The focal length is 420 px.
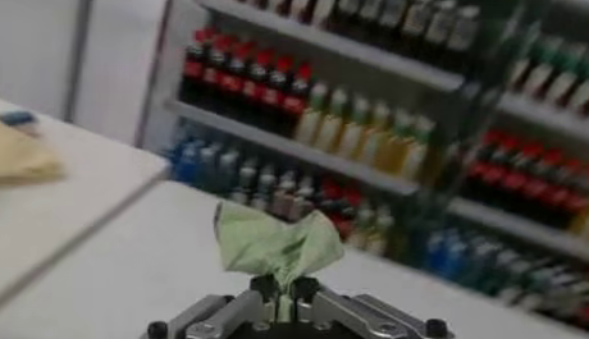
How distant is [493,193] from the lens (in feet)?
4.724

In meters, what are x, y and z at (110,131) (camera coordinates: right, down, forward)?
(-0.931, -0.194, 2.063)

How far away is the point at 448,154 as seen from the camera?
129.9 centimetres

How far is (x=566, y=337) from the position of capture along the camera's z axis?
0.632 meters

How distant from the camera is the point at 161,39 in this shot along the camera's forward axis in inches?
47.59

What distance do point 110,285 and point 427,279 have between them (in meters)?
0.456

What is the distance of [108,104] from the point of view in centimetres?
202.8

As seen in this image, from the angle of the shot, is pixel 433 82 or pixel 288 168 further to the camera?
pixel 288 168

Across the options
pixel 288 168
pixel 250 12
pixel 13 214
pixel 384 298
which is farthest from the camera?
pixel 288 168

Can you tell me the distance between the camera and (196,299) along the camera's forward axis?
16.39 inches

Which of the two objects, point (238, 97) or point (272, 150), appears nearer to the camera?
point (238, 97)

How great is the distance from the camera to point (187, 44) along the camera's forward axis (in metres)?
1.358

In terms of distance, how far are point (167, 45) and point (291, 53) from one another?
1.569 feet

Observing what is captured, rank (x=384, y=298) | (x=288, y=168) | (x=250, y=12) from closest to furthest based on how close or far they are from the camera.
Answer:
(x=384, y=298), (x=250, y=12), (x=288, y=168)

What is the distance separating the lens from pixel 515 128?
161.4cm

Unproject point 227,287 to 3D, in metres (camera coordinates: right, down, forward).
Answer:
(-0.074, 0.129, 0.454)

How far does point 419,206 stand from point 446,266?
0.266 metres

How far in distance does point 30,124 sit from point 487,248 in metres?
1.401

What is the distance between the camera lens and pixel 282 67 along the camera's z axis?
4.397 ft

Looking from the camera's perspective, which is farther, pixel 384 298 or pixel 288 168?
pixel 288 168

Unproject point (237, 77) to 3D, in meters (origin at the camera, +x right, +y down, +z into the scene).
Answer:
(-0.183, -0.291, 1.330)

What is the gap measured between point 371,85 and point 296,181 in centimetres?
46.1

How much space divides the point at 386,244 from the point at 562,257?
2.329ft
